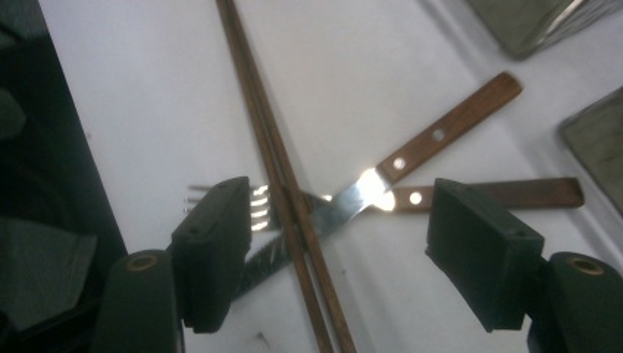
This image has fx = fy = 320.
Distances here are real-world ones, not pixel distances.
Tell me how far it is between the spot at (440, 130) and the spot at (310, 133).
Approximately 2.8 inches.
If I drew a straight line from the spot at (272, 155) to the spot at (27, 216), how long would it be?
It comes to 7.8 inches.
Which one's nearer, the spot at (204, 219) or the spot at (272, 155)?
The spot at (204, 219).
